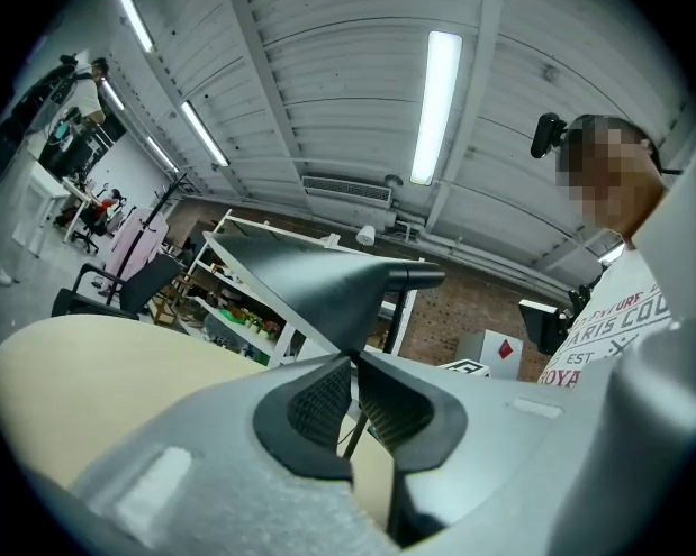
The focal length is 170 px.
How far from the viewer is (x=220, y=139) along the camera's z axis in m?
2.013

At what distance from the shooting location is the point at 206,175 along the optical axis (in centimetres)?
325.7

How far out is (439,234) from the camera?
2356 mm

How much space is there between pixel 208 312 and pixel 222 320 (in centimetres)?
84.8

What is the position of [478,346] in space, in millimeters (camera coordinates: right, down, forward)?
(1267, 679, 1346)

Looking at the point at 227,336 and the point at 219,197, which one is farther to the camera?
the point at 219,197

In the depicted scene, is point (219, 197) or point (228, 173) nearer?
point (228, 173)

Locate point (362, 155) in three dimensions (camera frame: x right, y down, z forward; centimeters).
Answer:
(17.2, -145.3, 172.7)

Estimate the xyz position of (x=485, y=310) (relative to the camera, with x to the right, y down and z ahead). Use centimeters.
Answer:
(185.9, 45.5, 190.7)

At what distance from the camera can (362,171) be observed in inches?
76.81

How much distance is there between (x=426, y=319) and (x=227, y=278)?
261.1cm

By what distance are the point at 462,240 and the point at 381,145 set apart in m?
1.787

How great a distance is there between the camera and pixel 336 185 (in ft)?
6.757

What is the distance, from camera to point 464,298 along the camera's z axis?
2.021m

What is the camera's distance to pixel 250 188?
320.8 centimetres

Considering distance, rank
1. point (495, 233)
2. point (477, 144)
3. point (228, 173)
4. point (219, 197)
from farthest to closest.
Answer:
point (219, 197), point (228, 173), point (495, 233), point (477, 144)

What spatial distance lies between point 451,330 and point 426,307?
44.3cm

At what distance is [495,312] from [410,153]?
7.540 feet

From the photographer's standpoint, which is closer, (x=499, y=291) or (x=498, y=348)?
(x=498, y=348)

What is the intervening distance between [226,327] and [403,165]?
3.061m

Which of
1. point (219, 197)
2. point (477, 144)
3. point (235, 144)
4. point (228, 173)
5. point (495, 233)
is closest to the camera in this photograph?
point (477, 144)

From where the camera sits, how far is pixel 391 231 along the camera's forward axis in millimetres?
2391

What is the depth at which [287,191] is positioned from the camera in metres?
2.905
